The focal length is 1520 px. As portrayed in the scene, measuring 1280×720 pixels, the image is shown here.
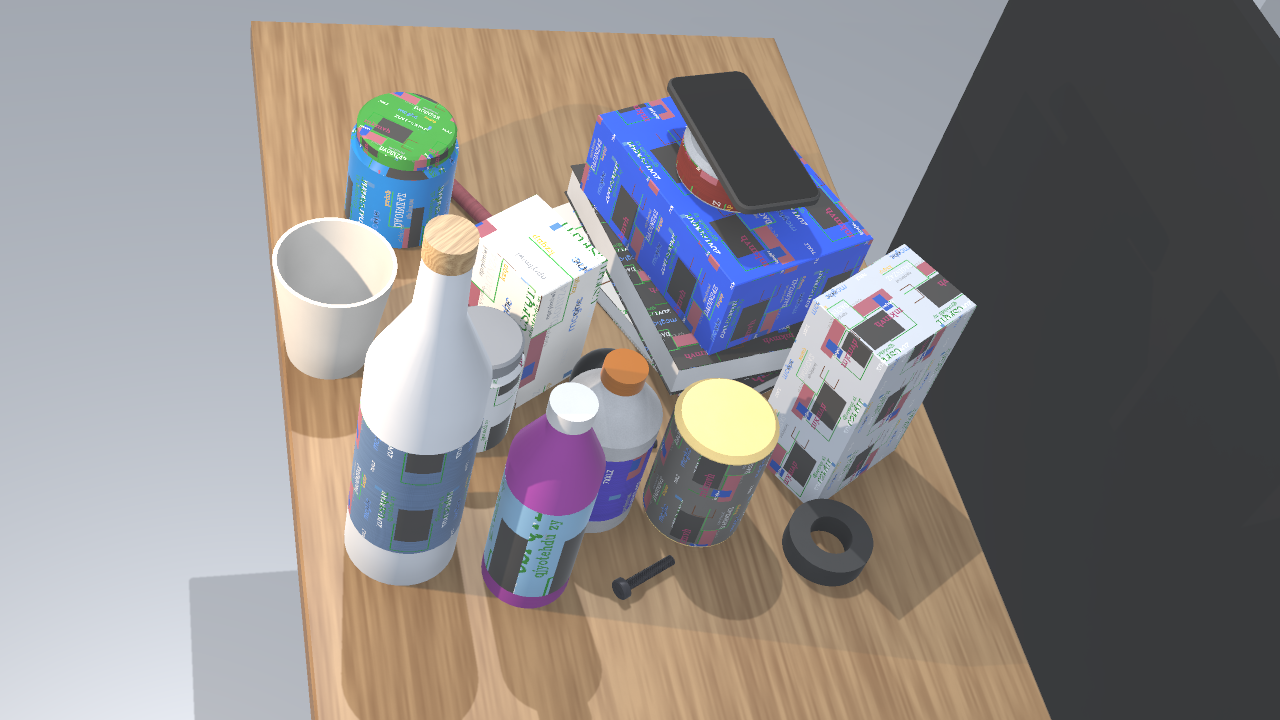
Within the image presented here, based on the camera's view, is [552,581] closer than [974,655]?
Yes

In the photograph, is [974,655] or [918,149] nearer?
[974,655]

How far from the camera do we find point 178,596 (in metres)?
1.898

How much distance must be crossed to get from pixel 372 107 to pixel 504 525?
0.374 m

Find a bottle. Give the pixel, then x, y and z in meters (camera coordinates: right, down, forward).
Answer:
(420, 419), at (-0.128, 0.035, 0.884)

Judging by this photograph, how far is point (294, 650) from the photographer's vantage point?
1.885 metres

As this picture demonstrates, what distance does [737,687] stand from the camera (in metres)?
1.028

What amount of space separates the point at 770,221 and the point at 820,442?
0.173 meters

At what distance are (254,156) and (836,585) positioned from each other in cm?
158.9

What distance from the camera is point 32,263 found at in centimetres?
218.1

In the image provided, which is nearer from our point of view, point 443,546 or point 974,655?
point 443,546

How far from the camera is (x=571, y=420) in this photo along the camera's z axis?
0.901 meters

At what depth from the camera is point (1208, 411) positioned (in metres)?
1.270

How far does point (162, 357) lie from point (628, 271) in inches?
45.11

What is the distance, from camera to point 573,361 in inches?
45.51

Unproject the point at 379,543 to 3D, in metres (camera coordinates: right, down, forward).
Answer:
(-0.169, 0.119, 0.988)

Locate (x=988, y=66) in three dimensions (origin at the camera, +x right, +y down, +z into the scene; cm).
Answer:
(36.4, -30.6, 158.9)

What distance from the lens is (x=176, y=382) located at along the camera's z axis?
2103 millimetres
